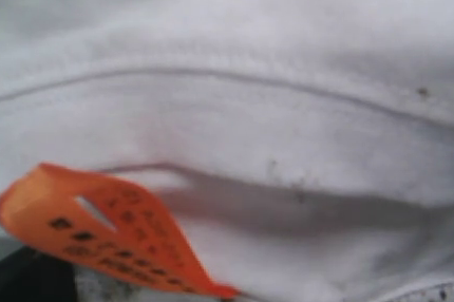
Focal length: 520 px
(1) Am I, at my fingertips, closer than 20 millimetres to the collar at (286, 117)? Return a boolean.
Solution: False
